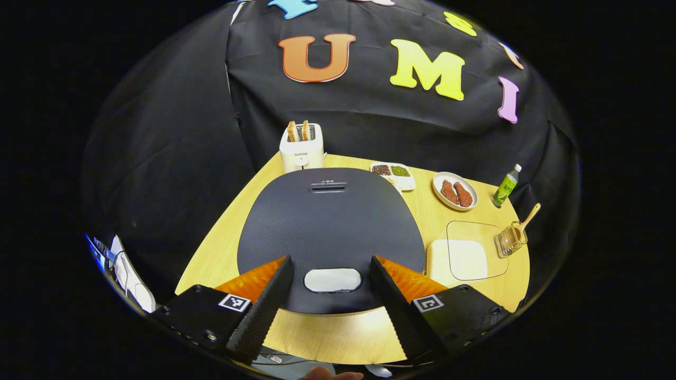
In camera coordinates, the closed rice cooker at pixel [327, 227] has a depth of 193 mm.
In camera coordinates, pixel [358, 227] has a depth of 194 mm.
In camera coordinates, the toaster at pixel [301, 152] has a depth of 420 mm.
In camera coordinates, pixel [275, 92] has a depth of 594 mm.
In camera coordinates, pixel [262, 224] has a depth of 193 mm.
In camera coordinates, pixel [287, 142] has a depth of 433 mm.
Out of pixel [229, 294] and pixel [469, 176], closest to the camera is pixel [229, 294].
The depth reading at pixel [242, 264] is 147 mm.
